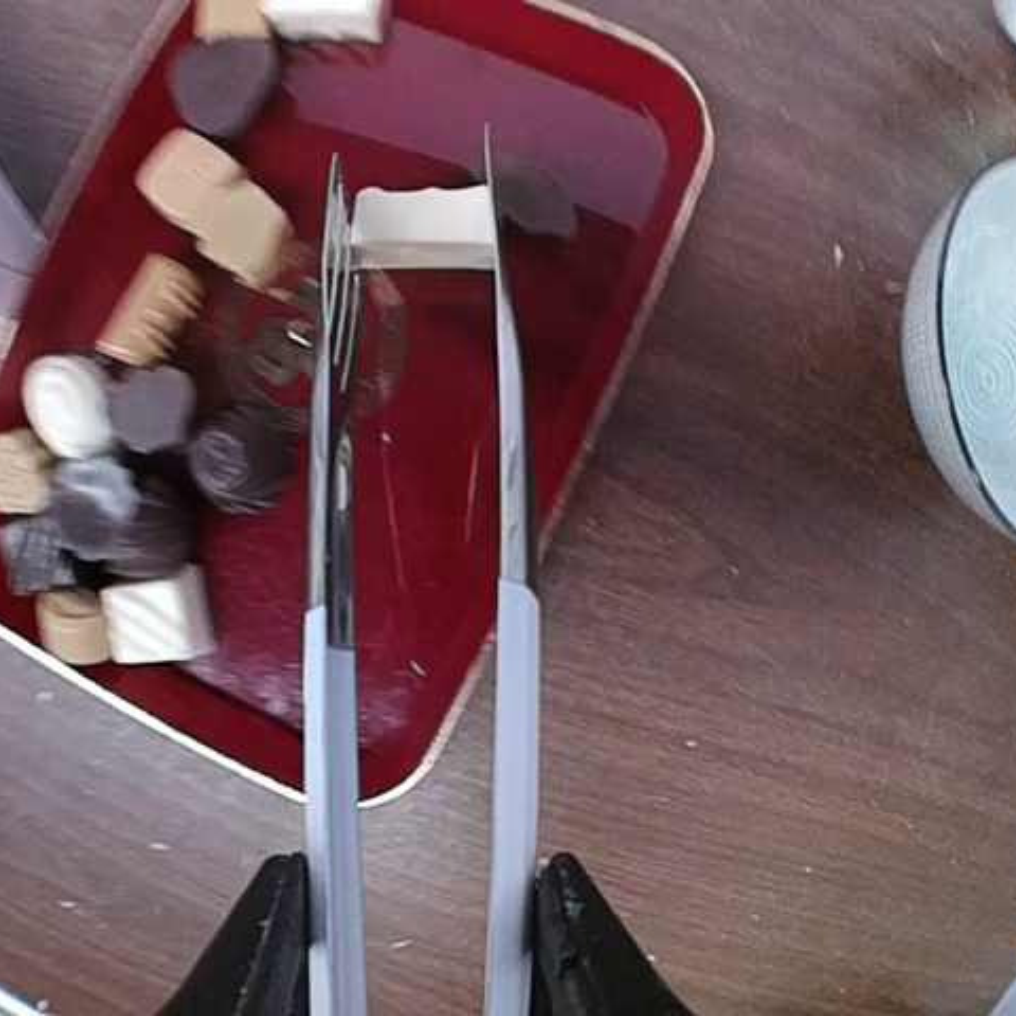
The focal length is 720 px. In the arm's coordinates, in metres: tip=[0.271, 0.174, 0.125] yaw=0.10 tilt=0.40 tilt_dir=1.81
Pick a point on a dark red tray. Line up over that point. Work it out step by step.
Dark red tray: pixel (629, 111)
Where the gripper would land: (442, 699)
Gap right in the picture ≈ 0.060 m
Gap up in the picture ≈ 0.172 m
Picture right, in the arm's axes = (cos(yaw), sin(yaw)) = (cos(0.10), sin(0.10)) = (0.995, 0.100)
Picture up, in the arm's axes = (-sin(yaw), cos(yaw)) = (-0.100, 0.995)
Move = gap right × picture right + gap up × picture up = 0.060 × (0.995, 0.100) + 0.172 × (-0.100, 0.995) = (0.042, 0.177) m
New position = tip + move = (0.271, 0.174) + (0.042, 0.177) = (0.313, 0.351) m
Length of the move = √(0.042² + 0.177²) = 0.182 m
Lined up before the move (within 0.02 m)? 0.182 ≥ 0.02, so no
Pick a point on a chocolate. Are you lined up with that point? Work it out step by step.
Chocolate: pixel (153, 405)
Where the gripper would land: (442, 699)
Gap right in the picture ≈ -0.077 m
Gap up in the picture ≈ 0.081 m
Picture right, in the arm's axes = (cos(yaw), sin(yaw)) = (cos(0.10), sin(0.10)) = (0.995, 0.100)
Picture up, in the arm's axes = (-sin(yaw), cos(yaw)) = (-0.100, 0.995)
Move = gap right × picture right + gap up × picture up = -0.077 × (0.995, 0.100) + 0.081 × (-0.100, 0.995) = (-0.085, 0.073) m
New position = tip + move = (0.271, 0.174) + (-0.085, 0.073) = (0.186, 0.247) m
Length of the move = √((-0.085)² + 0.073²) = 0.112 m
Lined up (within 0.02 m)? 0.112 ≥ 0.02, so no
